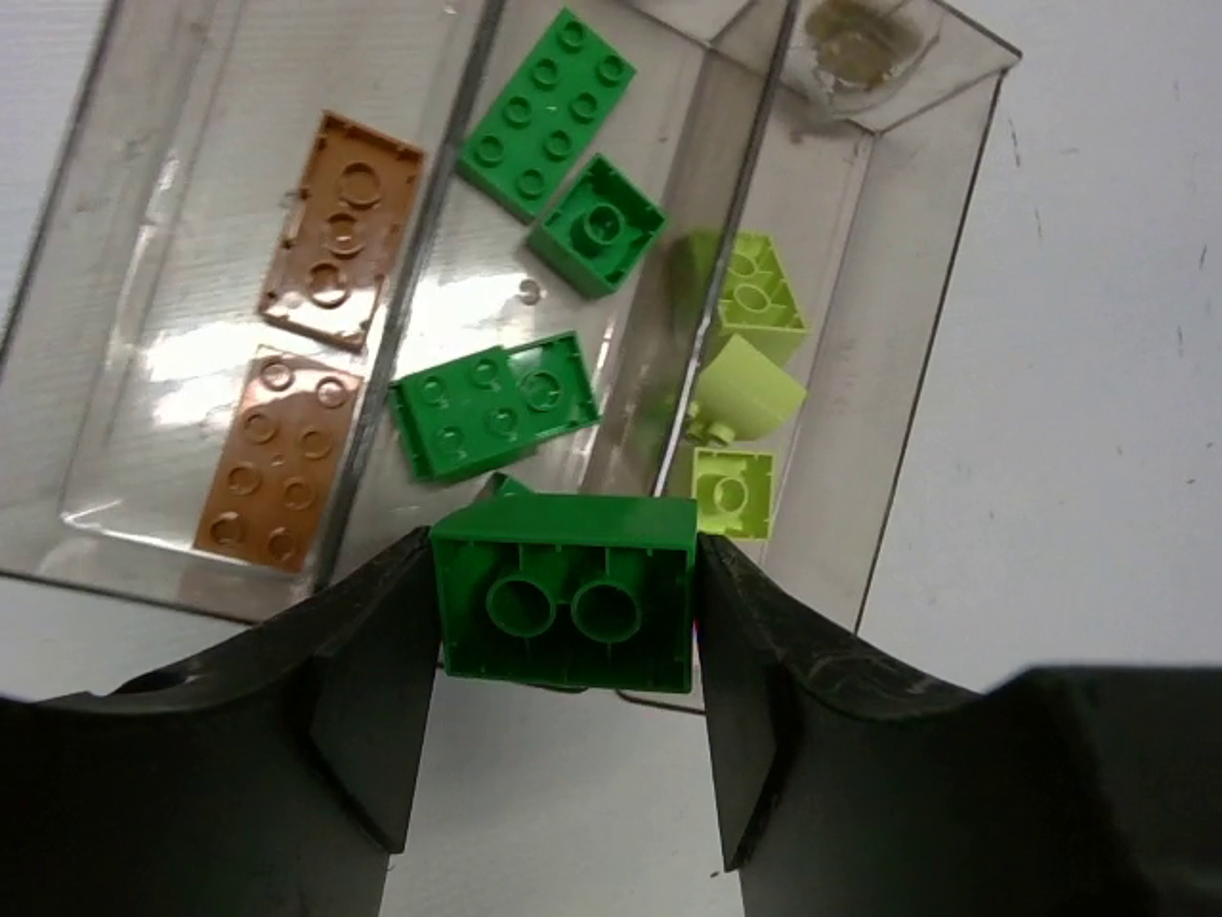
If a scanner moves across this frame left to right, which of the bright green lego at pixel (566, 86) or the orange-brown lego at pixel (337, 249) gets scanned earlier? The orange-brown lego
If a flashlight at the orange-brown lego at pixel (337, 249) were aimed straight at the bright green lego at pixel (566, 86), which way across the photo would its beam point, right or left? Right
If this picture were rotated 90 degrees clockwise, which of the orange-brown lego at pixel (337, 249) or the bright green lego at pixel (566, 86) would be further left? The orange-brown lego
